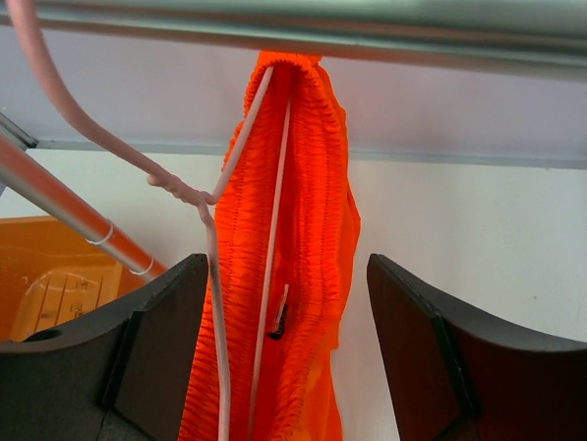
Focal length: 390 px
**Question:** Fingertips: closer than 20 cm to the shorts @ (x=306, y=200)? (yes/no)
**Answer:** Yes.

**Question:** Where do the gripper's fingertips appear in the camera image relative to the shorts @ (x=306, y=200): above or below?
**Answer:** Below.

